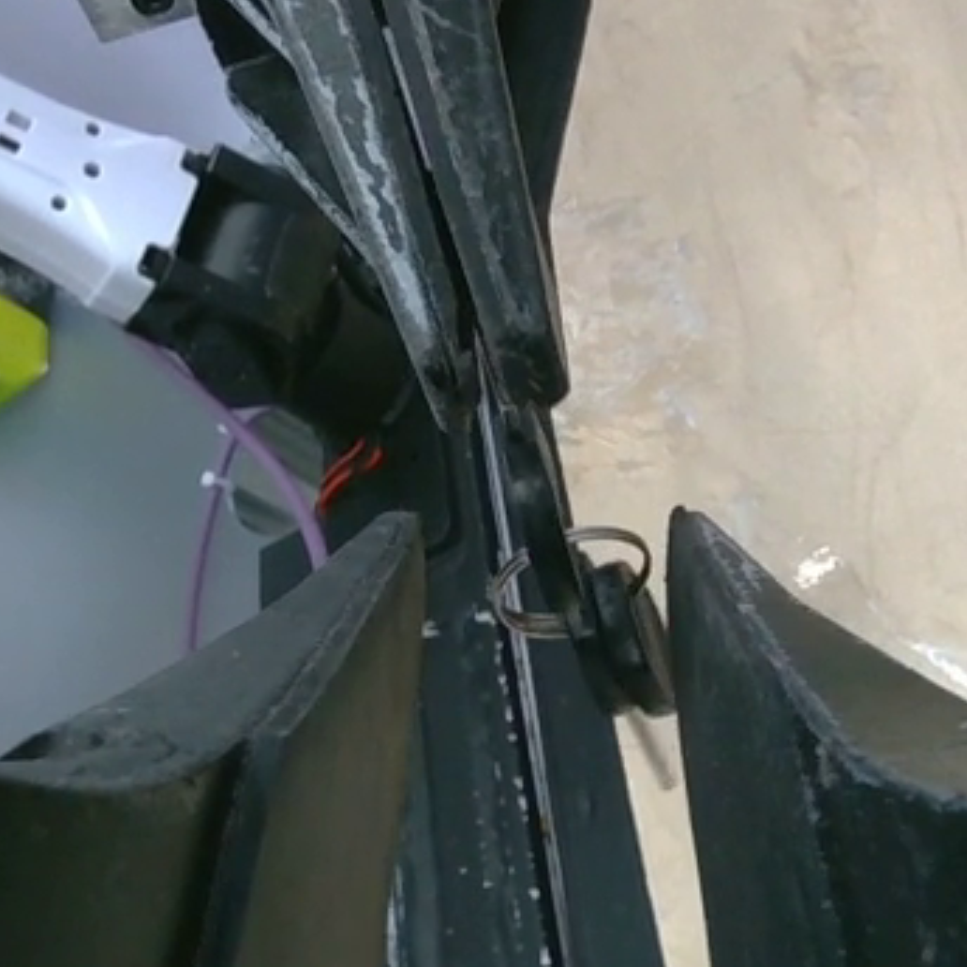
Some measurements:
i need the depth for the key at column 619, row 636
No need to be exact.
Around 134 mm.
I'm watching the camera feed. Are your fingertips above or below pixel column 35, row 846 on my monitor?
In the image, the fingertips are above pixel column 35, row 846.
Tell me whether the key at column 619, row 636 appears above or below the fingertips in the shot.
In the shot, the key at column 619, row 636 is below the fingertips.
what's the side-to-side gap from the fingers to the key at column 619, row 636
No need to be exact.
Looks like 10 mm to the right.
